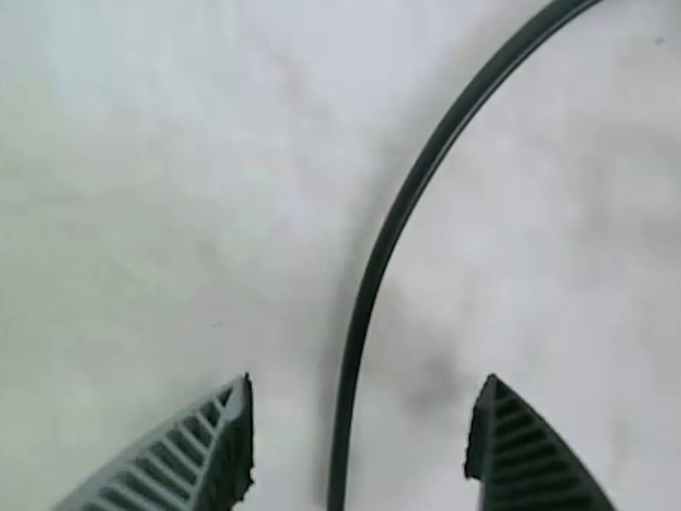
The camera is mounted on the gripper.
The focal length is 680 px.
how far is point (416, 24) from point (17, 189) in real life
Roughly 0.076 m

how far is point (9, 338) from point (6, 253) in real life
Roughly 0.017 m

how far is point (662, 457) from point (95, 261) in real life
Roughly 0.113 m

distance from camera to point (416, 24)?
Roughly 0.115 m

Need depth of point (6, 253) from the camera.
Roughly 0.123 m

